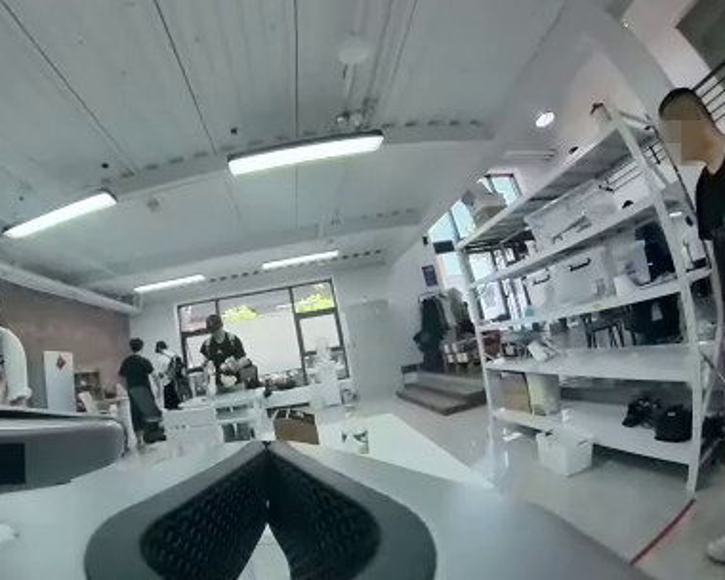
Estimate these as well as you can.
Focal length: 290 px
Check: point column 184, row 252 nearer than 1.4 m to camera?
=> No
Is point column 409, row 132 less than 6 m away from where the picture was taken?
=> Yes
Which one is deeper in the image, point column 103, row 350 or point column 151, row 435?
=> Point column 103, row 350
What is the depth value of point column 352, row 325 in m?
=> 5.32 m
